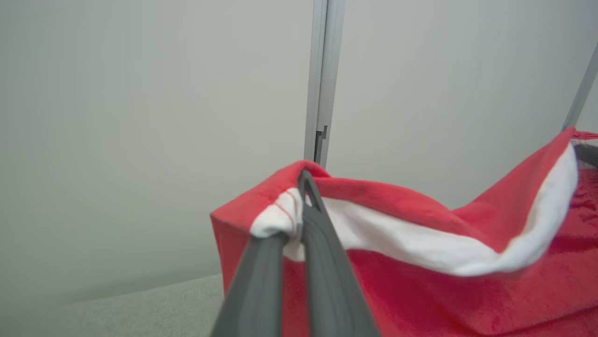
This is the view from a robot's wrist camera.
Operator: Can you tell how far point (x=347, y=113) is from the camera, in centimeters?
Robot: The camera sees point (x=347, y=113) at a depth of 55.9 centimeters.
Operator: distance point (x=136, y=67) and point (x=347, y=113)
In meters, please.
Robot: The segment joining point (x=136, y=67) and point (x=347, y=113) has a length of 0.441 meters.
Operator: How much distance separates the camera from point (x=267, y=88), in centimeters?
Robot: The distance from the camera to point (x=267, y=88) is 47.8 centimeters.
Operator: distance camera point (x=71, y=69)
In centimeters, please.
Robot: Point (x=71, y=69) appears at a camera distance of 36.9 centimeters.
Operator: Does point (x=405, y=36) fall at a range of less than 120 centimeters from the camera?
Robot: Yes
